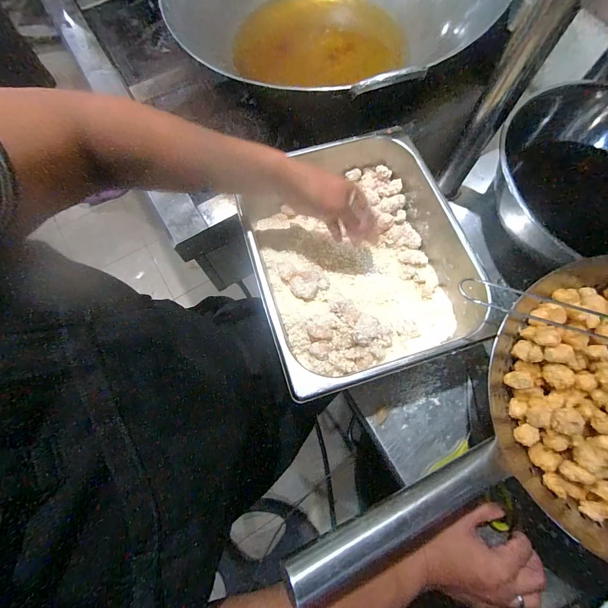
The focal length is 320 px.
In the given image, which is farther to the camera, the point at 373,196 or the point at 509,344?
the point at 373,196

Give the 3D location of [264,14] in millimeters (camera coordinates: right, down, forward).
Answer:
(-86, -624, 685)

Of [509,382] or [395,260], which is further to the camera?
[395,260]

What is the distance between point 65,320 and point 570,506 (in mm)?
572

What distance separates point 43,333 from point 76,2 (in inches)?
34.75

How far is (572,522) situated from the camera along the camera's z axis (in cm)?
29.9

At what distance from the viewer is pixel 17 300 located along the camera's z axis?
1.101 ft

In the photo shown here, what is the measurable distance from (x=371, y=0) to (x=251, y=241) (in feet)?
2.106

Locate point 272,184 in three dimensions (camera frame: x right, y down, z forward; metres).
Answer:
(-0.035, -0.133, 0.353)

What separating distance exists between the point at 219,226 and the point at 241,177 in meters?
0.219

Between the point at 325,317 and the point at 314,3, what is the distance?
0.712 meters

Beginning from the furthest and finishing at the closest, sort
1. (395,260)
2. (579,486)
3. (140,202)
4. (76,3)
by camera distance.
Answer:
(140,202) → (76,3) → (395,260) → (579,486)

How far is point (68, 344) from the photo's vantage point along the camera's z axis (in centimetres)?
36.3

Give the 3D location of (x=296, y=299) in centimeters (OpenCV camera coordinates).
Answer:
(-1.0, -0.6, 40.7)

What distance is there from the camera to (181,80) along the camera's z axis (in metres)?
0.668

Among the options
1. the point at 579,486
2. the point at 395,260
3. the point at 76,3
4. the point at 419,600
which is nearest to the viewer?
the point at 579,486

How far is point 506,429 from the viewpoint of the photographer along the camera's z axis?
13.52 inches

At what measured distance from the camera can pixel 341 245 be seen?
48.4 centimetres

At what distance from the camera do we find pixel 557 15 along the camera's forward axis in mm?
302

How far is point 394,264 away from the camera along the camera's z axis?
48.1 cm

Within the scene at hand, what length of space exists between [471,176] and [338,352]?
46.0 cm

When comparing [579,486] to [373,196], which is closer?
[579,486]

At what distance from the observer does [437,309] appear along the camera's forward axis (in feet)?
1.449
